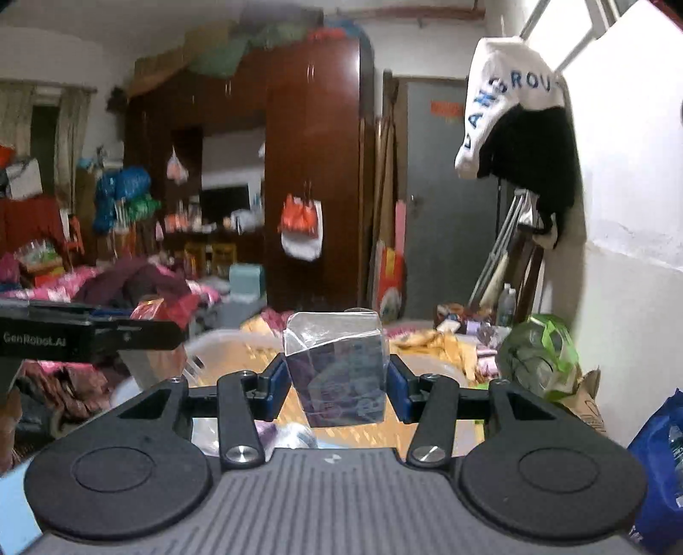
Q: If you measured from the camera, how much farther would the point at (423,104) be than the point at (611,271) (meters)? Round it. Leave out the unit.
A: 1.5
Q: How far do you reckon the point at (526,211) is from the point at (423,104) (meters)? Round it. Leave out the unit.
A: 1.6
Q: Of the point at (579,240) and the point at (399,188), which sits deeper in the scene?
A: point at (399,188)
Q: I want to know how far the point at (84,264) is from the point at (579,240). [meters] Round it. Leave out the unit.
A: 4.0
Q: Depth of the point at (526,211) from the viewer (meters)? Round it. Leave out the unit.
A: 1.1
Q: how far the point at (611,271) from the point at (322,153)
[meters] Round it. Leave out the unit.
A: 2.0
